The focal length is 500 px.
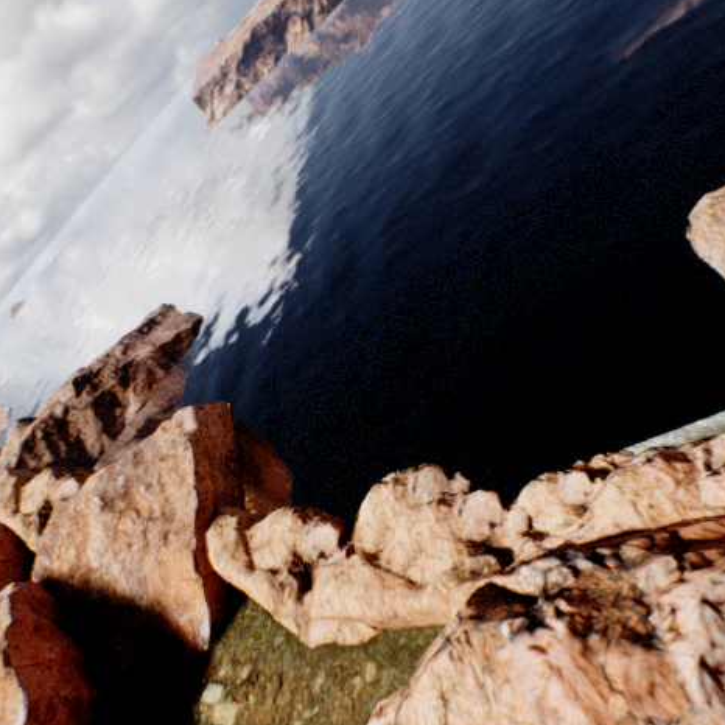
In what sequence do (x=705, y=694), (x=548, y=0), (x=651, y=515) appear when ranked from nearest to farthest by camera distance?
(x=705, y=694), (x=651, y=515), (x=548, y=0)

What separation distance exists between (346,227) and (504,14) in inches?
1575

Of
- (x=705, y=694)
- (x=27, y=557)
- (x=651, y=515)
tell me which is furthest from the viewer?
(x=27, y=557)

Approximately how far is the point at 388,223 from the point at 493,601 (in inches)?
1926

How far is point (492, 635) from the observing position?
18.2 metres

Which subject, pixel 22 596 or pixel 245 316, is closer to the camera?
pixel 22 596

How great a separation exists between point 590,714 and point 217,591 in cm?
3032

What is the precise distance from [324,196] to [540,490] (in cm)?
6361

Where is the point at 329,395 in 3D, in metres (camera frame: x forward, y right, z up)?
(48.92, -3.49, -3.40)

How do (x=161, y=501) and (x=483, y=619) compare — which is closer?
(x=483, y=619)

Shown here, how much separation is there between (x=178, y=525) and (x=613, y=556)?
3430 cm

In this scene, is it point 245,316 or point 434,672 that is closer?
point 434,672

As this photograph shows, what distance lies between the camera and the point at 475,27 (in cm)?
8086

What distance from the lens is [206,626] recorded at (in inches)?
1440

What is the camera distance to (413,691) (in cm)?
1962

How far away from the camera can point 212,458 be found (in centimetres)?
4625

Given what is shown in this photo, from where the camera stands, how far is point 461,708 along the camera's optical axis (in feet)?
56.9

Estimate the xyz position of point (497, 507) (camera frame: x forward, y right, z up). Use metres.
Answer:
(29.40, 7.80, -8.63)

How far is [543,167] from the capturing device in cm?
4935

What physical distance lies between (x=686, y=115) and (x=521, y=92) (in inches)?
897

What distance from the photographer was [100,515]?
4835 cm

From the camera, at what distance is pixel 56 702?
3277cm

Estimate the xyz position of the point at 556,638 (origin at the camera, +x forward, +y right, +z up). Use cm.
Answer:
(1702, 658, -952)
